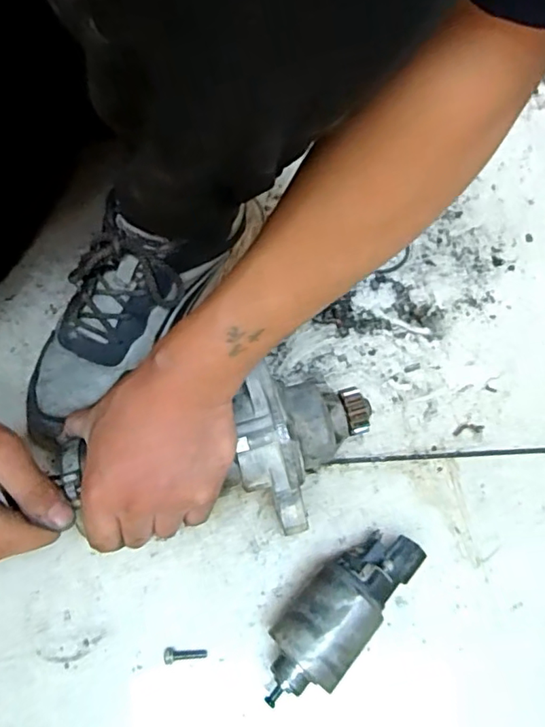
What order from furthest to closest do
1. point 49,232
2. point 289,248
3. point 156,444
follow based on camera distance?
point 49,232 → point 156,444 → point 289,248

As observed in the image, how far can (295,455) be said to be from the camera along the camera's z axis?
35.0 centimetres

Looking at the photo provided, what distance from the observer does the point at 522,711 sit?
358mm

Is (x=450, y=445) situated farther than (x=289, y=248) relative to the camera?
Yes

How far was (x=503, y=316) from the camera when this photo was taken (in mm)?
480

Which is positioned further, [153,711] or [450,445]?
[450,445]

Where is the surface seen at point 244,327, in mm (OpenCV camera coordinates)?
(-16, -20, 298)

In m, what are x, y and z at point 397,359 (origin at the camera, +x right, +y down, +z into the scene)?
(0.107, -0.003, 0.460)

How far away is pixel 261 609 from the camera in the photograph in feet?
1.247

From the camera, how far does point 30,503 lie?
31.1cm

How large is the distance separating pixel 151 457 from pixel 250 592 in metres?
0.140

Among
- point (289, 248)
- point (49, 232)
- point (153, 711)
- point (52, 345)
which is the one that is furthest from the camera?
point (49, 232)

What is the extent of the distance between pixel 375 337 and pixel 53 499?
284mm

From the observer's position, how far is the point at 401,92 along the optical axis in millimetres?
228

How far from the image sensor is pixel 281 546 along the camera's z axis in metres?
0.397

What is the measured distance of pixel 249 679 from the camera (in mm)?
363

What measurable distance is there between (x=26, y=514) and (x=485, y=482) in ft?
1.071

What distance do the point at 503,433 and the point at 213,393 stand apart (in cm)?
25.2

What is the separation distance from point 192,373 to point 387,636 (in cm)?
23.3

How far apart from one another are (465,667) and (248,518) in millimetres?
179

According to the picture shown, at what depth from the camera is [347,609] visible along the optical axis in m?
0.333

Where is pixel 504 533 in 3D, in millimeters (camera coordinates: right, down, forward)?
(174, 128, 405)
